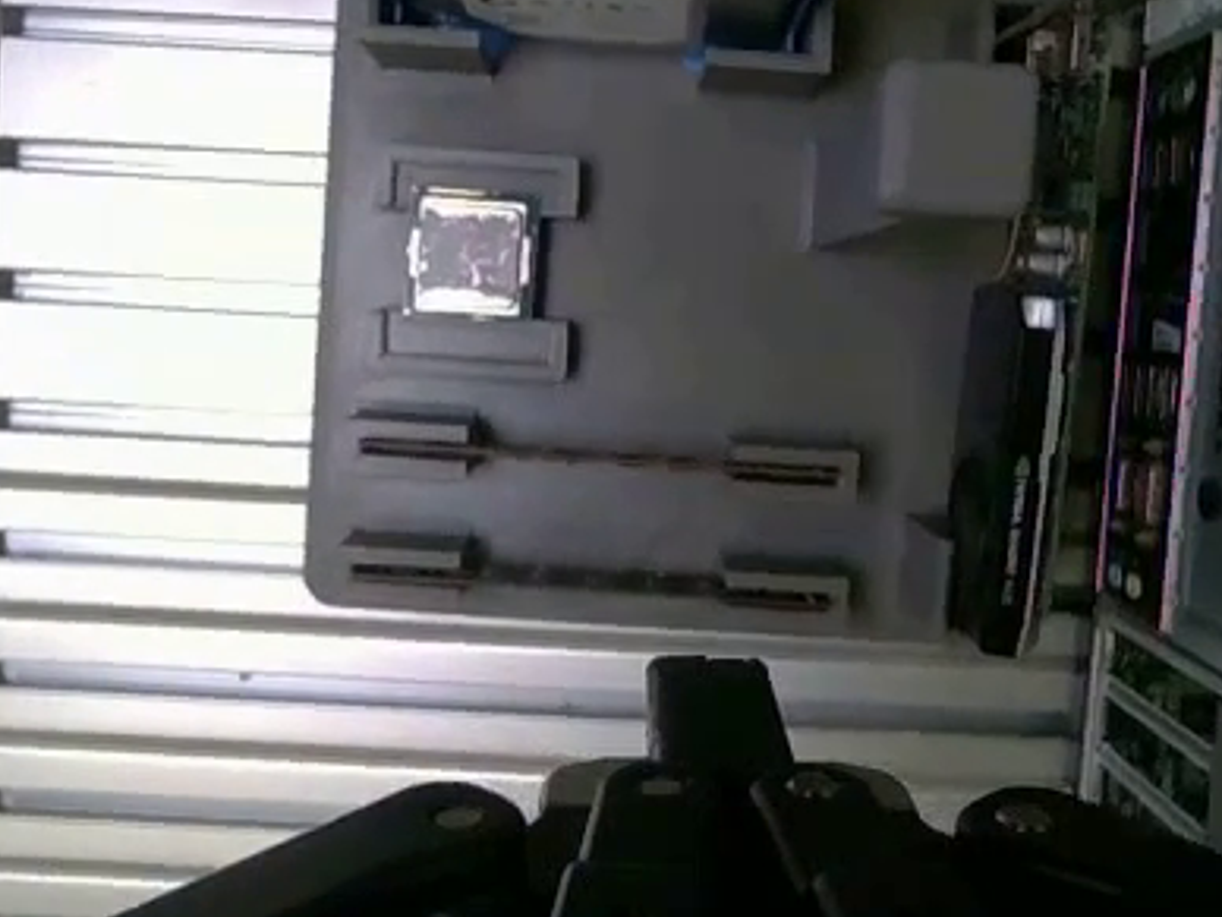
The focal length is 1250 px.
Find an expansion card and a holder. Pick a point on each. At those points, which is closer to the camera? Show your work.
Expansion card: pixel (1003, 467), depth ≈ 30.2 cm
Holder: pixel (653, 225), depth ≈ 36.6 cm
Depths: 30.2 < 36.6
Answer: expansion card
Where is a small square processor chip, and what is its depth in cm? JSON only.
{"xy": [467, 250], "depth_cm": 35.4}
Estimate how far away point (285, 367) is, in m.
0.37
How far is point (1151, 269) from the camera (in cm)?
34.6
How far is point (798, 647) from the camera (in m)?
0.38
